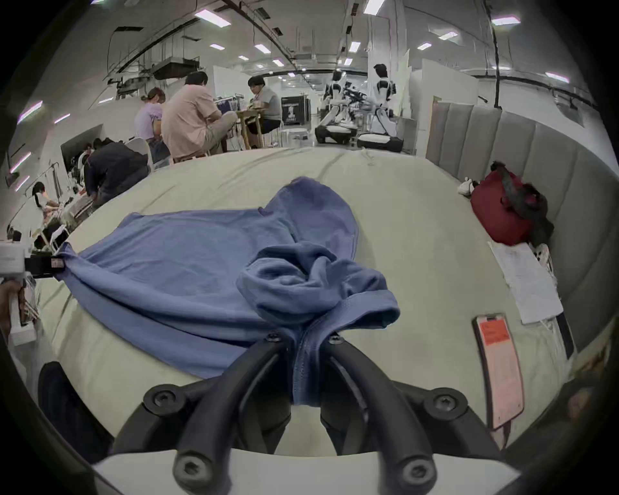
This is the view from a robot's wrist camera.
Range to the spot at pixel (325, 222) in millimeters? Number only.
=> 307
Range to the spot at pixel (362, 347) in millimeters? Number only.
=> 167
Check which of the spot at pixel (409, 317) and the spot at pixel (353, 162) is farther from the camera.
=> spot at pixel (353, 162)
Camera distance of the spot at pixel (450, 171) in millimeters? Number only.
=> 599
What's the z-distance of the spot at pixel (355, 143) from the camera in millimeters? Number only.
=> 3023
